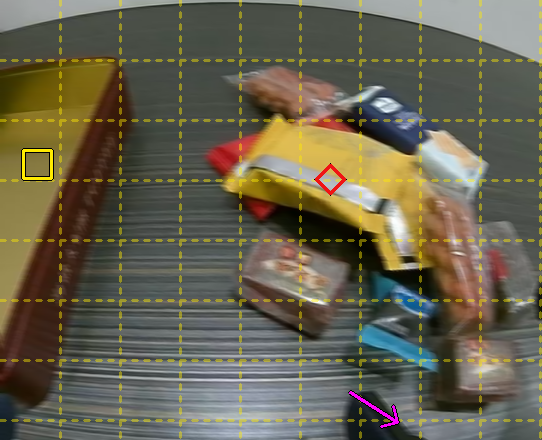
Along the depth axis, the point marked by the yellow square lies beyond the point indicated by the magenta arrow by 152 millimetres.
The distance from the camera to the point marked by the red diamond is 202 millimetres.
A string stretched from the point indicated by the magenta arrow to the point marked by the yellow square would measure 265 millimetres.
